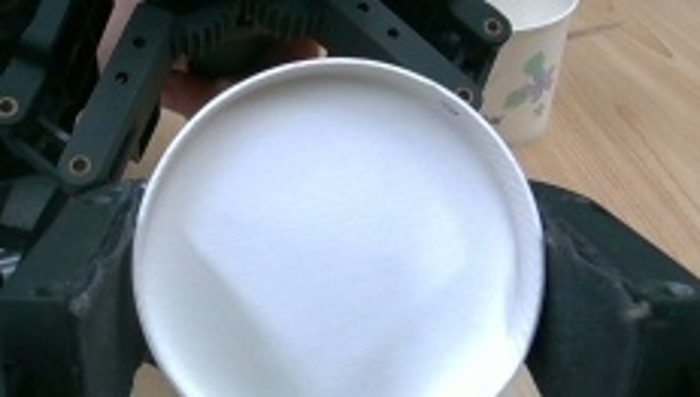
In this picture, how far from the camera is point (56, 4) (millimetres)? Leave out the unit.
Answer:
149
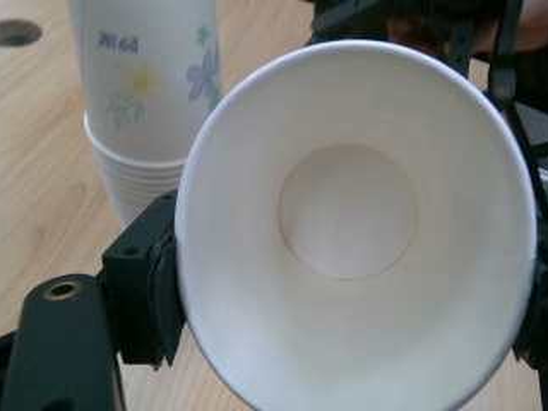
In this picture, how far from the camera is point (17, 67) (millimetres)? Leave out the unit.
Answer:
344
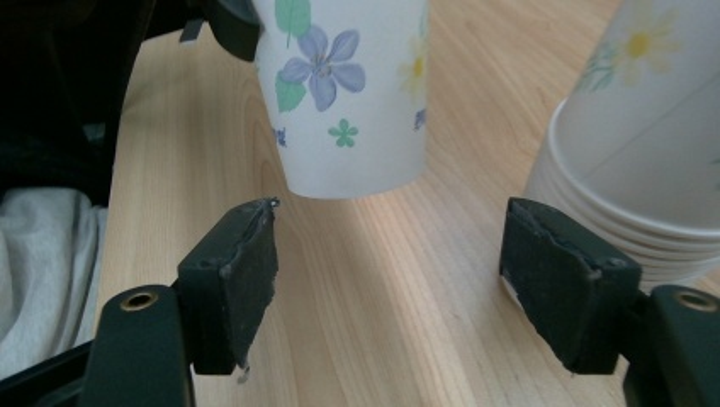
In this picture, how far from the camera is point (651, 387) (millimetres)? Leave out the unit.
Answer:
60
